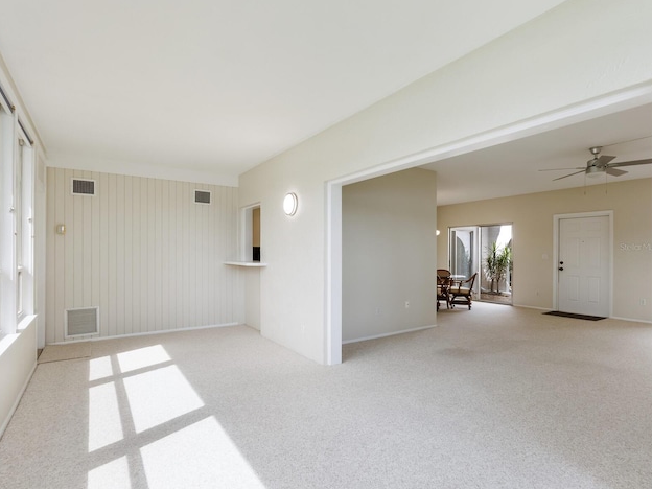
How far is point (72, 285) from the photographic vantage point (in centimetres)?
501

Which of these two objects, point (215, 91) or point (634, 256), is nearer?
point (215, 91)

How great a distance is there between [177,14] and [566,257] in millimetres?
8285

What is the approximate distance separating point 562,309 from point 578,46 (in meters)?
7.23

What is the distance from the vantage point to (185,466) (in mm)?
2114

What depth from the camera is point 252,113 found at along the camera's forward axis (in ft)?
11.5

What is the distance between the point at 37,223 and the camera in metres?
4.49

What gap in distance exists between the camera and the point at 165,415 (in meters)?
2.78

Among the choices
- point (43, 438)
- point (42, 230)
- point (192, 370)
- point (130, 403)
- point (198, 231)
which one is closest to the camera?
point (43, 438)

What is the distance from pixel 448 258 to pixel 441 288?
197 cm

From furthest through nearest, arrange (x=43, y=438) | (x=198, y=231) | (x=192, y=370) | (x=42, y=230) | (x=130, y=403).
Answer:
(x=198, y=231) → (x=42, y=230) → (x=192, y=370) → (x=130, y=403) → (x=43, y=438)

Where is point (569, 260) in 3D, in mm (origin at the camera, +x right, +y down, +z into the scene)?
(5151, 342, 7468)

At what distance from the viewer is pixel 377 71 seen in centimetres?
270

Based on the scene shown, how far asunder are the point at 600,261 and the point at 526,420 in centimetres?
589

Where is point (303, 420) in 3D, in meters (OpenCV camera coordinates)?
(-0.17, 1.35, 2.70)

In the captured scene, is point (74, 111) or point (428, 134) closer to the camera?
point (428, 134)

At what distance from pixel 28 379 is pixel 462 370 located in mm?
4412

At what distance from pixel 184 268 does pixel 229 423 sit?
12.1ft

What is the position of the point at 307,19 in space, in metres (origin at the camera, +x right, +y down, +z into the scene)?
(-0.11, -1.34, 2.11)

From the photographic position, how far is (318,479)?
2.01 m

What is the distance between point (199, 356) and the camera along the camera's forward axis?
4292 millimetres

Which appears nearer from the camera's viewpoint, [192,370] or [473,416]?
[473,416]

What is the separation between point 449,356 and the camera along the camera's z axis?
170 inches
